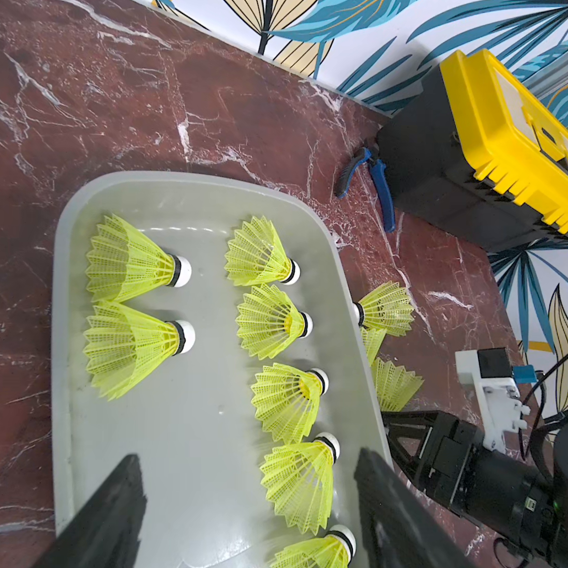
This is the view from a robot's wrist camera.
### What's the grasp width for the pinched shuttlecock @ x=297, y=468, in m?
My estimate is 0.061 m.

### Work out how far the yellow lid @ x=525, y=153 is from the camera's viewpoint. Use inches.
17.3 in from the camera.

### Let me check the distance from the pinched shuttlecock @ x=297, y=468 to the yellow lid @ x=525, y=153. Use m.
Around 0.451 m, point to point.

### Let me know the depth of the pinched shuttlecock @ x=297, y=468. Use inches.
About 11.8 in from the camera.

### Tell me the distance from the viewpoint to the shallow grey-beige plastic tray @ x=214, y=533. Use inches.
10.6 in.

